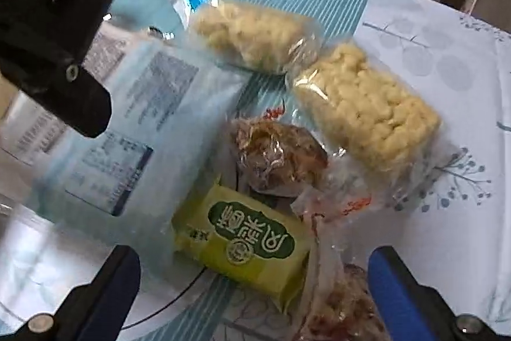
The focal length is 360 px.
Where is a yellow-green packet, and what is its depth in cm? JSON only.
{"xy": [247, 243], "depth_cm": 15.7}
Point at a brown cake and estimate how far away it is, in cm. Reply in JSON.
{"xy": [282, 155], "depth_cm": 19.0}
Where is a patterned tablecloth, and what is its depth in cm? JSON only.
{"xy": [487, 220], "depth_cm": 18.9}
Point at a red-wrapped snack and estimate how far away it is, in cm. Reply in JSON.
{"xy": [346, 325], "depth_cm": 14.3}
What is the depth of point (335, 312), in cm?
14.3
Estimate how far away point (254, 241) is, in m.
0.157
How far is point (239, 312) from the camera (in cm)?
16.5
